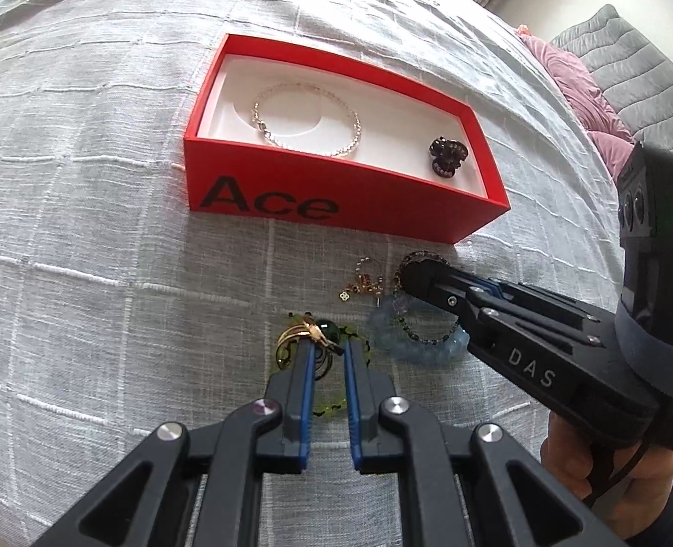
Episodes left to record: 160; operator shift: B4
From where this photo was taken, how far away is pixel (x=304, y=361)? About 4.0 in.
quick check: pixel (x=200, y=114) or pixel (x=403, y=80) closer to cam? Pixel (x=200, y=114).
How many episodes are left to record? There are 160 episodes left to record.
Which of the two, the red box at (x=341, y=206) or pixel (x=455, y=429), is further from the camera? The red box at (x=341, y=206).
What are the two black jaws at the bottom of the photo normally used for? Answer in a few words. Gripping and picking up objects
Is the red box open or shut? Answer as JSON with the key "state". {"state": "open"}
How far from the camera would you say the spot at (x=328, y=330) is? About 6.2 in.
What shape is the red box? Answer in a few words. Rectangular
